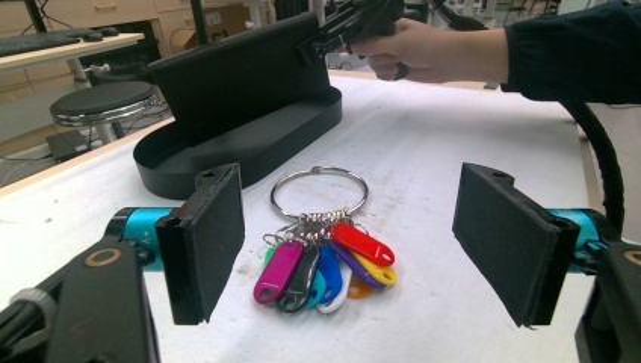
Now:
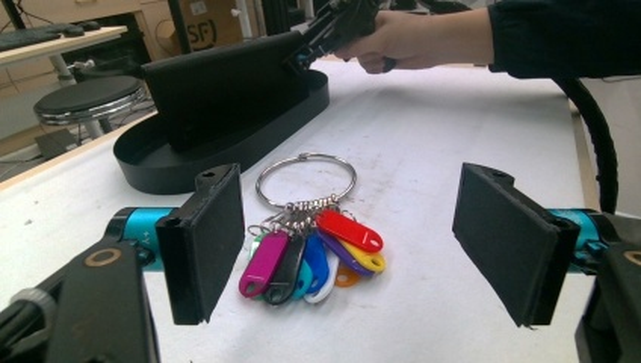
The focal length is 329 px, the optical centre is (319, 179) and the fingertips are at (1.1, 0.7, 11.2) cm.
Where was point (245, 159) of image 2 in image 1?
[258, 169]
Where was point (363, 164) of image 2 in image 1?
[375, 179]
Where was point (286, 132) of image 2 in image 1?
[299, 144]
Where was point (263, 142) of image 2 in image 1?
[277, 154]
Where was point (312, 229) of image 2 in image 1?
[325, 240]
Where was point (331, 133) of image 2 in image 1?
[344, 148]
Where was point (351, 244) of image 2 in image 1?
[364, 257]
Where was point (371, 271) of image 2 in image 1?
[382, 284]
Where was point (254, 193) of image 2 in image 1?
[268, 203]
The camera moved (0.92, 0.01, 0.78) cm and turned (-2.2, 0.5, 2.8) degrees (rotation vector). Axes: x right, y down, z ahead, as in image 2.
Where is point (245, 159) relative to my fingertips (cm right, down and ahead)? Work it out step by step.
Same point in image 1: (258, 169)
Lens distortion: small
Corrected for the turn = (258, 169) rotated by (2.2, -0.5, -2.8) degrees = (254, 159)
Disparity in x = 254 - 245 = 9 px, too small to triangulate
Estimated depth ≈ 31.7 cm
Right of the camera = (x - centre x) · depth / focal length = (245 - 319) · 31.7 / 329 = -7.1 cm
Down from the camera = (y - centre y) · depth / focal length = (159 - 179) · 31.7 / 329 = -1.9 cm
From the fingertips = (right, down, depth) - fingertips = (-7.1, -1.9, 31.7) - (1.1, 0.7, 11.2) = (-8.2, -2.6, 20.5) cm
Would closing now pinch that exact spot? no
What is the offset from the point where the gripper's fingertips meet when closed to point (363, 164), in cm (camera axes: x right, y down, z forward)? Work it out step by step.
Same point in image 1: (375, 179)
Lens distortion: small
Corrected for the turn = (375, 179) rotated by (2.2, -0.5, -2.8) degrees = (372, 164)
Disparity in x = 372 - 363 = 9 px, too small to triangulate
Estimated depth ≈ 31.1 cm
Right of the camera = (x - centre x) · depth / focal length = (363 - 319) · 31.1 / 329 = 4.2 cm
Down from the camera = (y - centre y) · depth / focal length = (164 - 179) · 31.1 / 329 = -1.4 cm
From the fingertips = (right, down, depth) - fingertips = (4.2, -1.4, 31.1) - (1.1, 0.7, 11.2) = (3.1, -2.1, 19.9) cm
Would closing now pinch that exact spot? no
